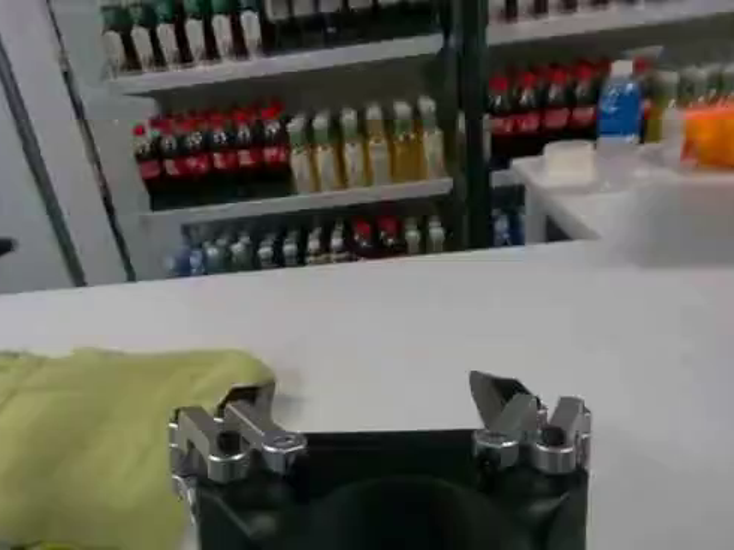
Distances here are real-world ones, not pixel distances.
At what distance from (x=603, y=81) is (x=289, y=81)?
91.6 cm

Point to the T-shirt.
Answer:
[45,435]

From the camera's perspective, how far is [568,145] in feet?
3.52

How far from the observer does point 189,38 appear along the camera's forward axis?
4.190ft

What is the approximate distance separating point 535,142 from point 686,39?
0.64m

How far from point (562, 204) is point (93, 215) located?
1.91 metres

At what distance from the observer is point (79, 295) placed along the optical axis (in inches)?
27.72

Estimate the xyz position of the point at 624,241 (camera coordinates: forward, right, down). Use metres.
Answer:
(0.644, 0.334, -0.044)

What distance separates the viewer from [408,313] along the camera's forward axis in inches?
20.81

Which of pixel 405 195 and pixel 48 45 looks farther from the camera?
pixel 48 45

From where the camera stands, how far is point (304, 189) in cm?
138.3

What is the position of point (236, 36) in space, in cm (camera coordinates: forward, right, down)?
(128.5, -33.8, -61.7)

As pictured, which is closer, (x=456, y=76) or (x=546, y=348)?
(x=546, y=348)

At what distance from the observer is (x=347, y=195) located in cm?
135.6

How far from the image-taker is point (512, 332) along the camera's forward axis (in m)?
0.47

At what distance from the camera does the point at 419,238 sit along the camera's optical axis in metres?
1.43

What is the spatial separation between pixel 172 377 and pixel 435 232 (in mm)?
1084

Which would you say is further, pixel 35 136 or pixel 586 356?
pixel 35 136
